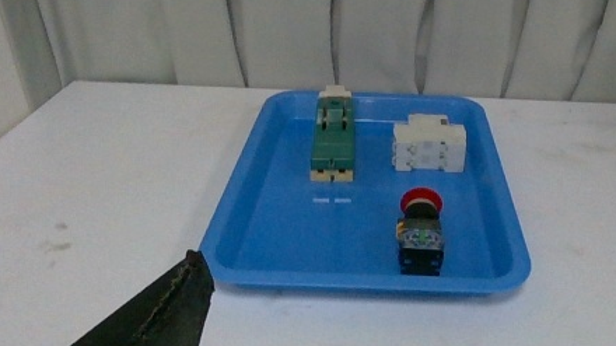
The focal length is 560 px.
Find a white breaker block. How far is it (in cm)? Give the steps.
Pixel: (429, 142)
Edges: (394, 141), (465, 143)
Span in pixels = √((465 - 394)² + (143 - 141)²) = 71 px
True span ≈ 7.5 cm
Distance from the camera = focal length · true span / span in pixels = 560 · 7.5 / 71 = 59.2 cm
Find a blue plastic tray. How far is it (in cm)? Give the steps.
Pixel: (283, 230)
Edges: (227, 186), (509, 198)
Span in pixels = √((509 - 227)² + (198 - 186)²) = 282 px
True span ≈ 26.2 cm
Distance from the camera = focal length · true span / span in pixels = 560 · 26.2 / 282 = 52.0 cm
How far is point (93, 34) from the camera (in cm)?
73.2
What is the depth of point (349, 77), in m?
0.753
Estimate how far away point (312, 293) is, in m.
0.452
